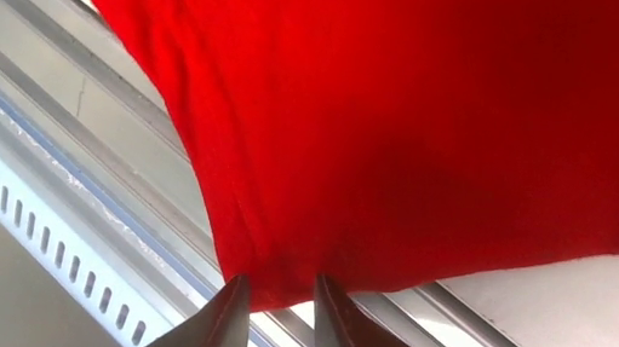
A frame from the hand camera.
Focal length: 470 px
fingertips to the cloth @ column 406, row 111, forward component along the approach axis only?
Answer: Roughly 18 mm
Which way should the end effector shift to line up with the cloth, left or right?
Answer: Right
